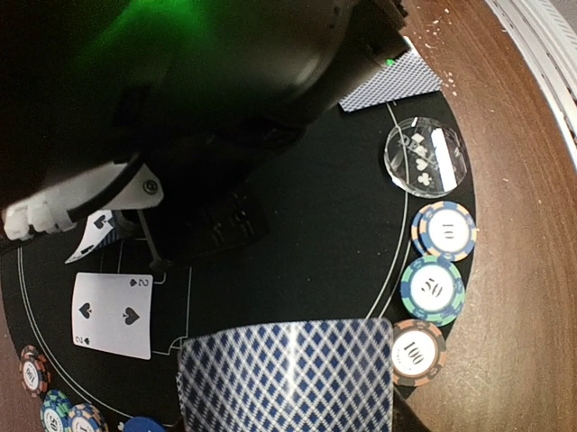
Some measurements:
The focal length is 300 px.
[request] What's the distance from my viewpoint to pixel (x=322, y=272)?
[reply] 7 inches.
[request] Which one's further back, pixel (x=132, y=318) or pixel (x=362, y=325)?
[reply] Pixel (x=132, y=318).
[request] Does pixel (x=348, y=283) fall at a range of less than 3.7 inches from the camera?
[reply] No.
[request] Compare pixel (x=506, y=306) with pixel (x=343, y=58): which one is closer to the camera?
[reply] Pixel (x=343, y=58).
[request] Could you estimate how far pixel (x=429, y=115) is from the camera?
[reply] 8 inches.
